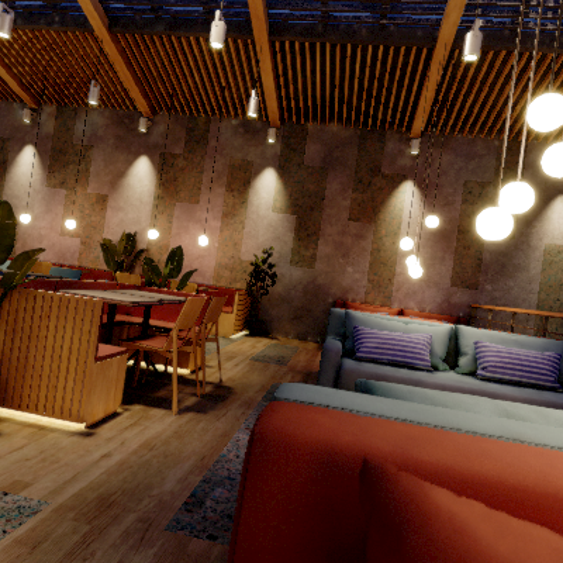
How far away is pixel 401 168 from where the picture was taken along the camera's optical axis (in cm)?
858

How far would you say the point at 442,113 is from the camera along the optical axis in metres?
8.05

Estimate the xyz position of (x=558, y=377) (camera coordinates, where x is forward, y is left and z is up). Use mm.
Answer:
(4011, -2398, -834)

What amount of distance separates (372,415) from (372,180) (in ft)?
27.3

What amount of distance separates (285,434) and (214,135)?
9.14 meters

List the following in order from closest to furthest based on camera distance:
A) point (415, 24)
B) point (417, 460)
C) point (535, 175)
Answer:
point (417, 460) < point (415, 24) < point (535, 175)

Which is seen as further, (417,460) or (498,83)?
(498,83)

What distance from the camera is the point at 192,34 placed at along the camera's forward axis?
23.3 ft

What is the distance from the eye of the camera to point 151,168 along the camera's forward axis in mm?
9244

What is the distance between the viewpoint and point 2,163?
9.71 m

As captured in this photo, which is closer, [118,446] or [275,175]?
[118,446]

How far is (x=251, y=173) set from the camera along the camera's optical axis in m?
8.96

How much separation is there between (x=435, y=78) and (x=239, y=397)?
5.91 meters

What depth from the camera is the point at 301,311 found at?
28.8 feet

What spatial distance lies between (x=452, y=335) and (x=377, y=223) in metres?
4.52

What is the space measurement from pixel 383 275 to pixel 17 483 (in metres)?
7.35

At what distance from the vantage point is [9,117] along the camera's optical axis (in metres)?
9.71

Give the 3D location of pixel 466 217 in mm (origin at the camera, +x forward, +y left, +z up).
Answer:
(8406, -3397, 1189)

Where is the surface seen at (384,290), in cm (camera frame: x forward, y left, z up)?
(858, -194, -16)

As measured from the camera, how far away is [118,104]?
30.5ft

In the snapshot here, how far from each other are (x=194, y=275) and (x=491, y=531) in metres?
8.87

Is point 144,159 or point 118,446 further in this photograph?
point 144,159

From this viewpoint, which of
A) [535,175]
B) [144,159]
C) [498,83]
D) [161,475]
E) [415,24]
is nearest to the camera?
[161,475]
